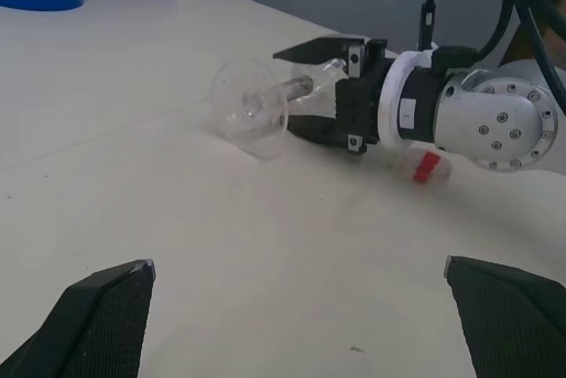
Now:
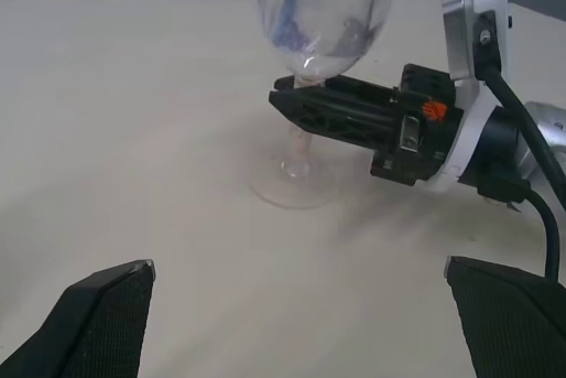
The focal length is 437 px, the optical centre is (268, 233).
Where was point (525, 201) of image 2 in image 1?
moved
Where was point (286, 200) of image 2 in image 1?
hidden
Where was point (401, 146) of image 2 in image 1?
moved
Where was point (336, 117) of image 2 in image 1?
moved
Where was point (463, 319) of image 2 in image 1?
on the gripper
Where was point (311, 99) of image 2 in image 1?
moved
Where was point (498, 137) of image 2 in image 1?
moved
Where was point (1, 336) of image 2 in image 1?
out of view
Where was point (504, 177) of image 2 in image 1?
moved
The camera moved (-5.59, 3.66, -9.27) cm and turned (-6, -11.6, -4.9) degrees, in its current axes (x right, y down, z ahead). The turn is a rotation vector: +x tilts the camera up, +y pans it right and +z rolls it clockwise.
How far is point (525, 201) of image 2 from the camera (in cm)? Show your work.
Same point in image 1: it moved, so can't triangulate
Estimated depth ≈ 22.7 cm
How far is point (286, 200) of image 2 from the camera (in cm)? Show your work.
Same point in image 1: hidden, so can't triangulate
Estimated depth ≈ 29.4 cm
